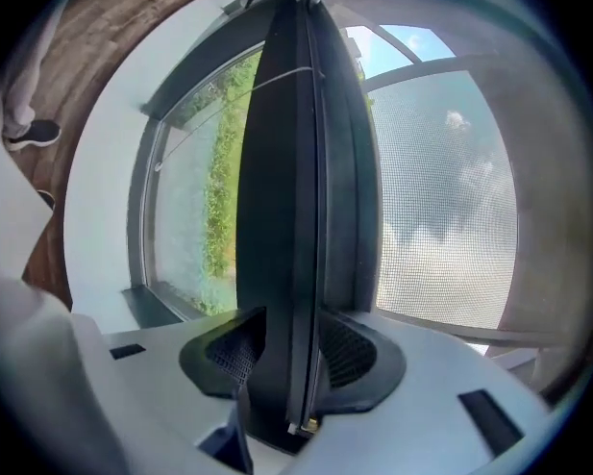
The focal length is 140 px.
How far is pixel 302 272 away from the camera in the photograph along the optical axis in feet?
0.348

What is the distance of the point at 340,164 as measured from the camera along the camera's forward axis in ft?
0.357

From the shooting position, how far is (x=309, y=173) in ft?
0.344

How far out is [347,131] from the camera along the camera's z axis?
4.26 inches

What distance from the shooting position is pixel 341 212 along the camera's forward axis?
0.110 m

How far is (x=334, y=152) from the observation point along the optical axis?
109 millimetres

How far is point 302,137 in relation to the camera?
10.4 centimetres

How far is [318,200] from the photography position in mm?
106

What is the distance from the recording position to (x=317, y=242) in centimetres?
10.6
